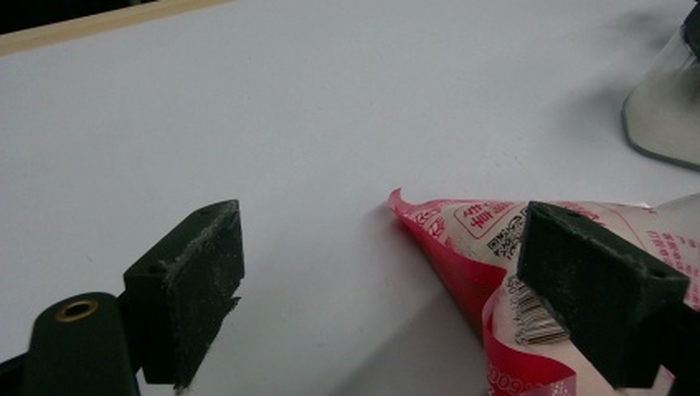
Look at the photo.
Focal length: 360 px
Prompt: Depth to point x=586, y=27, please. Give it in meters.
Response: About 0.39 meters from the camera.

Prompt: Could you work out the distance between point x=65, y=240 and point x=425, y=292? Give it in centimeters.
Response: About 18 centimeters.

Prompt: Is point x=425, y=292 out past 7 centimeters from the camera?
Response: yes

